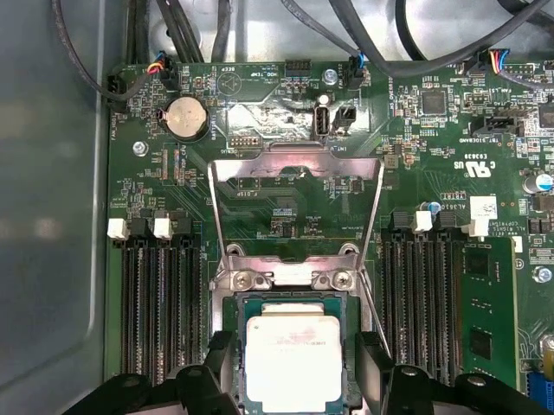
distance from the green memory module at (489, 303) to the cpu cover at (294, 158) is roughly 10.5 cm
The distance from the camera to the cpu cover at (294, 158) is 16.7 cm.
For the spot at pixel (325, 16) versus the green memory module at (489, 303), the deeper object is the spot at pixel (325, 16).
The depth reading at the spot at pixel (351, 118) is 16.5 cm.
